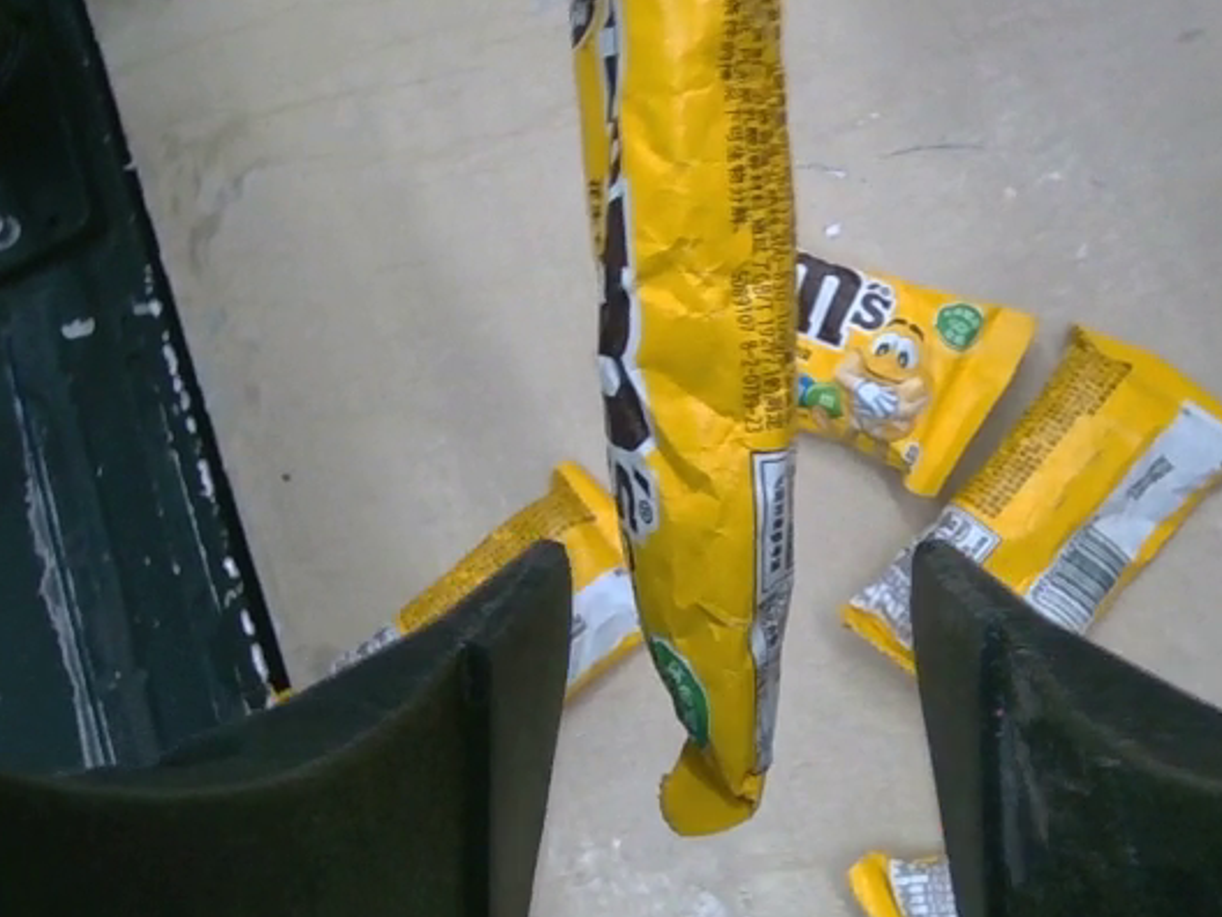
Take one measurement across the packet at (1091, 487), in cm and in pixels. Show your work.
Actual size: about 5.5 cm
Edge pixels: (1015, 431), (1164, 540)
Apparent size = sqrt((1164 - 1015)^2 + (540 - 431)^2) = 185 px
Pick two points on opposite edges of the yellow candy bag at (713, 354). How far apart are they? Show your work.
Actual size: about 2.3 cm
Edge pixels: (600, 362), (791, 350)
Apparent size = sqrt((791 - 600)^2 + (362 - 350)^2) = 191 px
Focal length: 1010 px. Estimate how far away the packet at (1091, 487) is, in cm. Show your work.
Depth = focal length * actual size / apparent size = 1010 * 5.5 / 185 = 30.0 cm
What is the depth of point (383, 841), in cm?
7.3
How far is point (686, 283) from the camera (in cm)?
11.0
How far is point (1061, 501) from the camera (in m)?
0.285
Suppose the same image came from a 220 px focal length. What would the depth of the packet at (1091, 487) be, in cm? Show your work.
Depth = focal length * actual size / apparent size = 220 * 5.5 / 185 = 6.5 cm
